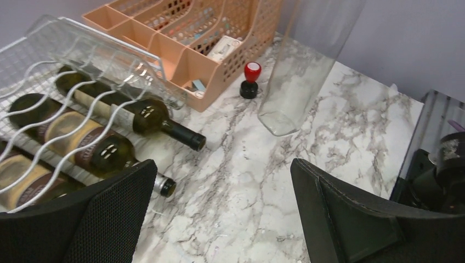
the depth move for the dark Primitivo bottle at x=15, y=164 to reach the red cap at x=252, y=68, relative to the camera, is farther
For it to be horizontally centred in the picture, the dark Primitivo bottle would have to travel to the right.
To line up with the gripper, the red cap at x=252, y=68 must be moved to the left in this image.
The vertical direction in the picture that takes the dark Primitivo bottle to the red cap at x=252, y=68 is up.
